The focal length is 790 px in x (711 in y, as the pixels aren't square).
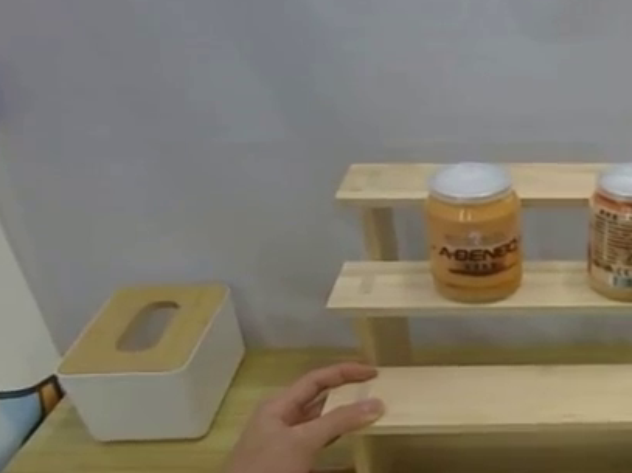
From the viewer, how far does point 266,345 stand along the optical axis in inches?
32.27

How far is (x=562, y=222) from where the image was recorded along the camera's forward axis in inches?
28.93

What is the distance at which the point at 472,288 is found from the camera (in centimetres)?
53.5

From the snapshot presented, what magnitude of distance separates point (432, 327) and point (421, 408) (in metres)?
0.294

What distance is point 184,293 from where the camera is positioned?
2.548ft

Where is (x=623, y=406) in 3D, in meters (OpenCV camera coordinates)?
(0.198, 0.124, 0.491)

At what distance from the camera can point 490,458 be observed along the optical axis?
0.606 m

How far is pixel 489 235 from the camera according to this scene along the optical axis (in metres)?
0.522

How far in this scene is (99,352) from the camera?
2.354 feet

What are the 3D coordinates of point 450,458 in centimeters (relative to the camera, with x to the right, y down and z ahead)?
(10.0, 19.4, 61.4)

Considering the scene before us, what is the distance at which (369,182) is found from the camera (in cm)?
62.2

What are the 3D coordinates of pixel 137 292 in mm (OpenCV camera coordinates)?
(-153, 58, 797)

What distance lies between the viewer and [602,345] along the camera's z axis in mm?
726
